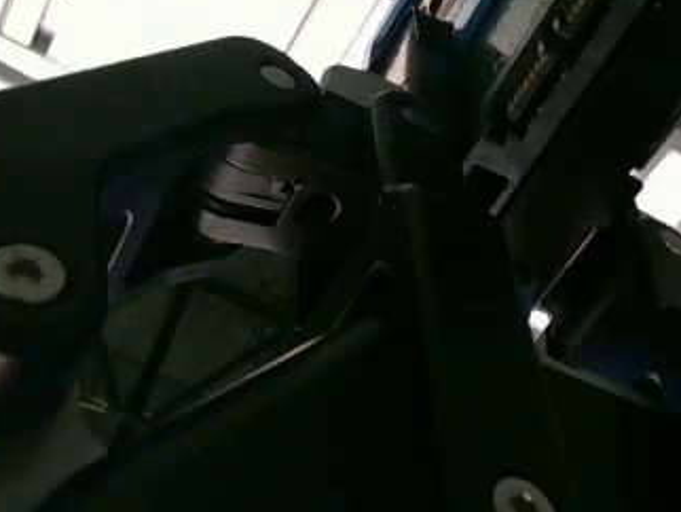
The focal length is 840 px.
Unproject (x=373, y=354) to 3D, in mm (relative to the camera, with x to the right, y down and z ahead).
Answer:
(3, 9, 84)

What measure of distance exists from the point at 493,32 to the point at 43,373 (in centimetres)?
9.8

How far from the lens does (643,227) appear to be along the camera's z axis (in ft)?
0.401

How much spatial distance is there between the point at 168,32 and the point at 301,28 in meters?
0.062

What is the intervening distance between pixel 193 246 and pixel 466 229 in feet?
0.114

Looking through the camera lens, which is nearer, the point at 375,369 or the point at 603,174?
the point at 375,369

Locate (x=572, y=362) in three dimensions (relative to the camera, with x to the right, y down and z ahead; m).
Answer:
(0.034, 0.016, 0.122)

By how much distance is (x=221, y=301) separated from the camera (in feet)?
5.041

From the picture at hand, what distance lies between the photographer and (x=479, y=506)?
0.066 meters

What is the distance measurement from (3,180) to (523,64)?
0.241 feet

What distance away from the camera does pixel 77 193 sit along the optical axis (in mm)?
82

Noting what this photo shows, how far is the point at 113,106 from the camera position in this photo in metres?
0.093

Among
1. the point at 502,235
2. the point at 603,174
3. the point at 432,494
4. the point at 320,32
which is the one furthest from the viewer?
the point at 320,32

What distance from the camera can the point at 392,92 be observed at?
0.394ft

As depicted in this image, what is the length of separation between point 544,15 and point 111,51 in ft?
1.052

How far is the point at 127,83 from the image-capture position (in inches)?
3.83

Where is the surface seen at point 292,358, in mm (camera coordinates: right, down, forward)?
(-4, 9, 81)

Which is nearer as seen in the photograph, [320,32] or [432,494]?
[432,494]

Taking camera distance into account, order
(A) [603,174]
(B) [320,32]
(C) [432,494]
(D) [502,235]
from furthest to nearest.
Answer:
(B) [320,32], (A) [603,174], (D) [502,235], (C) [432,494]

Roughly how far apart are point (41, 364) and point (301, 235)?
48mm

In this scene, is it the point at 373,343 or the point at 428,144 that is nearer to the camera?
the point at 373,343

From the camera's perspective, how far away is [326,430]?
75 mm

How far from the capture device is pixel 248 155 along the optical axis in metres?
0.106
